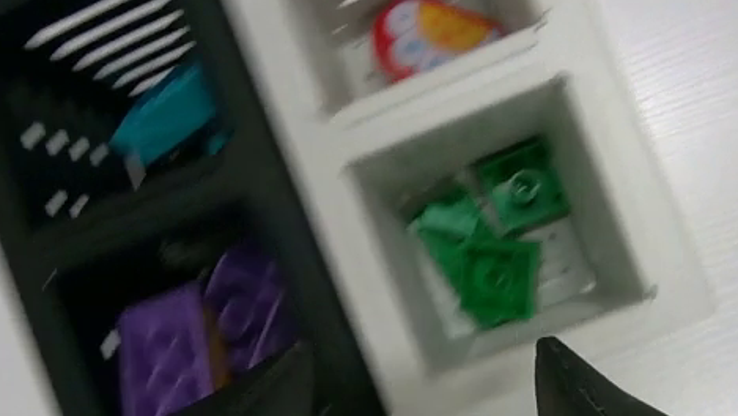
State the lateral offset of the green lego at column 516, row 177 with respect to the gripper tips. Answer: 0.04 m right.
State the lateral offset of the black slatted container at column 52, row 51 with respect to the gripper tips. Answer: 0.15 m left.
Quick one: depth of the black slatted container at column 52, row 51? Answer: 0.24 m.
How far forward until the jaws are level with the green lego at column 516, row 177? Answer: 0.13 m.
